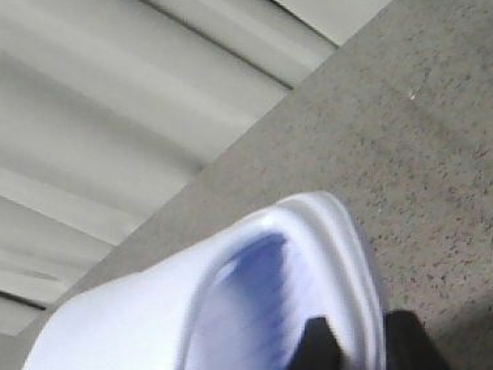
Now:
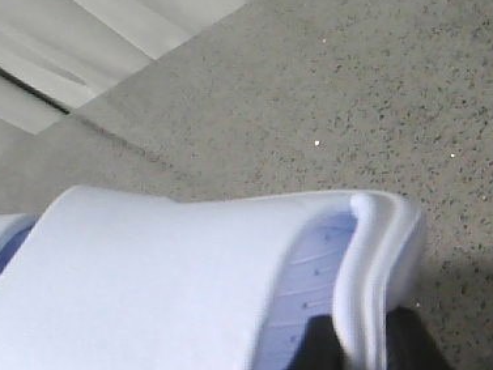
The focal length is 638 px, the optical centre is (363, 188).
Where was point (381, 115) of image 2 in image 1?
hidden
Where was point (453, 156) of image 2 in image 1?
hidden
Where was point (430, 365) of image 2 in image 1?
on the gripper
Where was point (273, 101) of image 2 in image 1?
hidden
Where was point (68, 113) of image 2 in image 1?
[45, 308]
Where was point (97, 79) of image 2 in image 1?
[67, 273]
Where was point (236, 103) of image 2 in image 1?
hidden
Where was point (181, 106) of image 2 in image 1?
hidden
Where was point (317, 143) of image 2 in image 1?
hidden
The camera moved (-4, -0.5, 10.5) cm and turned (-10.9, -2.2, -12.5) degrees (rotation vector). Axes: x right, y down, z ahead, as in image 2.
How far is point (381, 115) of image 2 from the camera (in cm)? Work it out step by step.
Same point in image 1: hidden, so can't triangulate
Depth ≈ 40.4 cm
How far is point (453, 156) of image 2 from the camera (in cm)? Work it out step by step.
Same point in image 1: hidden, so can't triangulate
Depth ≈ 34.1 cm
